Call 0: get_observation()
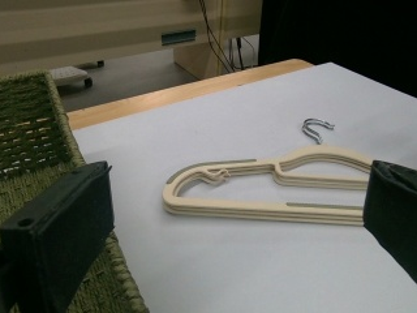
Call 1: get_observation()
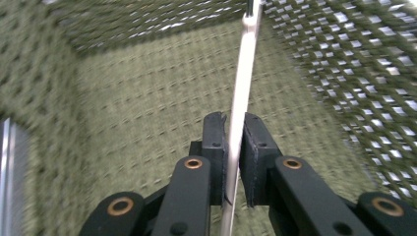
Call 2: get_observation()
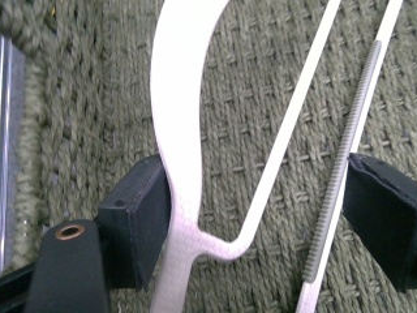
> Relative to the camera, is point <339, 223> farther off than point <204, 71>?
No.
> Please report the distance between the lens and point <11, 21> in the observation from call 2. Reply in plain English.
Looks like 4.1 inches.
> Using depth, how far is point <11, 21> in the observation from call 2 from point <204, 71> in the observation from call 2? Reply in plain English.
~4.3 inches
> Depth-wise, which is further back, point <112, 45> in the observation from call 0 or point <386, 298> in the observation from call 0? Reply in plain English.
That would be point <112, 45> in the observation from call 0.
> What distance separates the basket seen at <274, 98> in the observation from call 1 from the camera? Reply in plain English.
It's 9.4 inches away.
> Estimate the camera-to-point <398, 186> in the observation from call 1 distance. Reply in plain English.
Estimated at 6.9 inches.
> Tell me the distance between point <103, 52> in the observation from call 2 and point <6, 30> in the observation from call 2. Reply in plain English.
They're about 3.8 inches apart.
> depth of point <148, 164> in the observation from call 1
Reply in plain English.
That's 8.1 inches.
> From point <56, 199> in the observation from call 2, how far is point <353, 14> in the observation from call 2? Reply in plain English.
Roughly 8.3 inches.
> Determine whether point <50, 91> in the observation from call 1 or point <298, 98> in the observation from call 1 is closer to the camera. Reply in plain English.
Pretty sure it's point <50, 91> in the observation from call 1.
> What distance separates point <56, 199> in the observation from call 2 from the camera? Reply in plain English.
Maybe 4.7 inches.
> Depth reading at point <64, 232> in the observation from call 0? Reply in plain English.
Roughly 2.6 inches.
